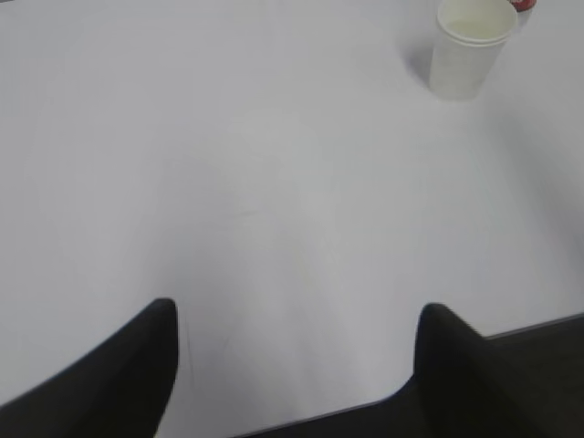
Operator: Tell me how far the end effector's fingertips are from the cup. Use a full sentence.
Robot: The cup is located 386 mm from the end effector's fingertips.
